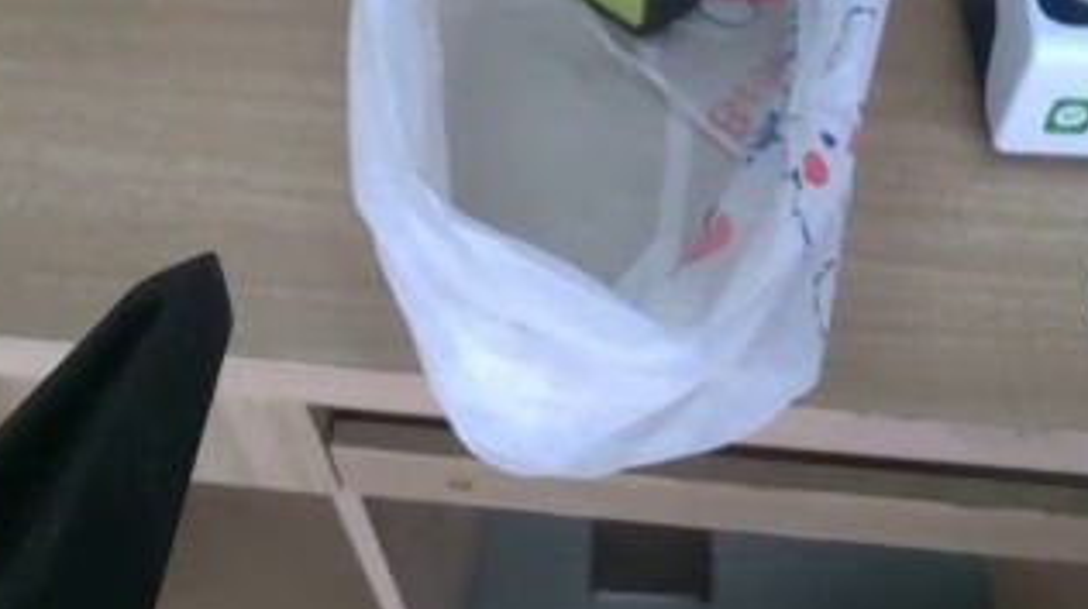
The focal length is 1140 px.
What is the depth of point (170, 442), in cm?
11.7
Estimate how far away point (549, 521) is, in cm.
112.2
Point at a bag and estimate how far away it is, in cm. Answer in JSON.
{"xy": [604, 173], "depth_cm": 43.7}
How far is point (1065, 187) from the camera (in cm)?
44.1
